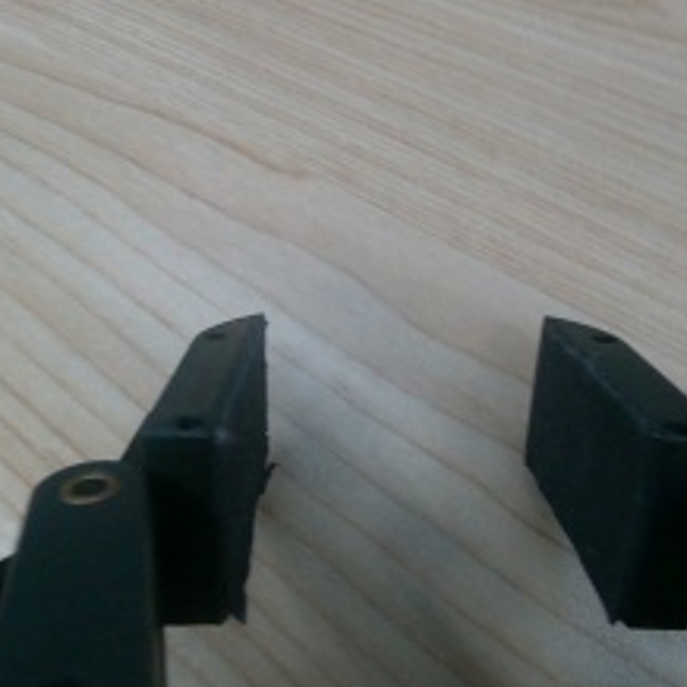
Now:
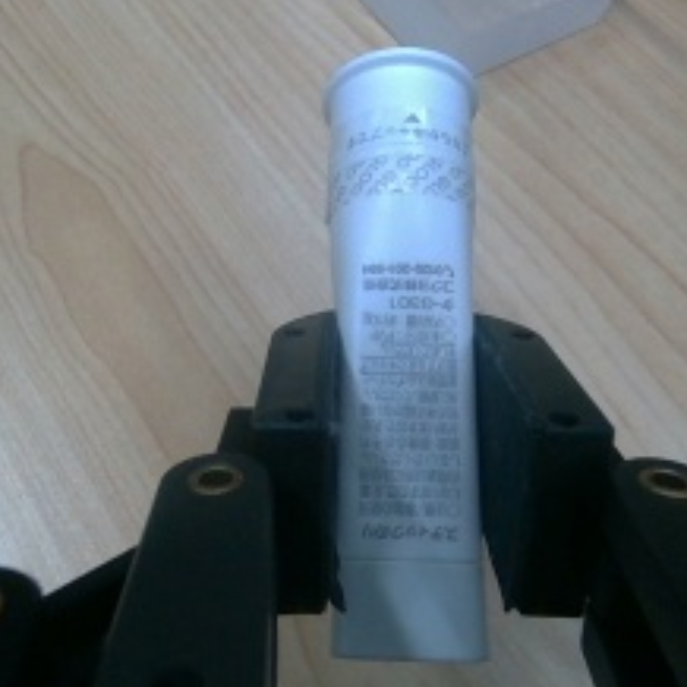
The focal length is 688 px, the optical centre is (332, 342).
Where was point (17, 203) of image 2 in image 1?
out of view
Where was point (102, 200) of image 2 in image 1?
out of view
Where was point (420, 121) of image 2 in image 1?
out of view
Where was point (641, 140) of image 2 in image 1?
[172, 14]
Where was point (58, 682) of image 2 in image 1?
on the gripper
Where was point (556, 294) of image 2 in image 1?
[68, 208]
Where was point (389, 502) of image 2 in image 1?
moved
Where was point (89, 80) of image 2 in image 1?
out of view
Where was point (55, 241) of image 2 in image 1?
out of view
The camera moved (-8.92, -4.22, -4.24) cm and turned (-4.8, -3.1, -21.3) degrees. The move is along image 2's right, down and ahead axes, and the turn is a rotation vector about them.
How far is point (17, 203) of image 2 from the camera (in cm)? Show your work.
In image 1: out of view, so can't triangulate
Depth ≈ 17.6 cm
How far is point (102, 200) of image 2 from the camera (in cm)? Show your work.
In image 1: out of view, so can't triangulate
Depth ≈ 17.9 cm
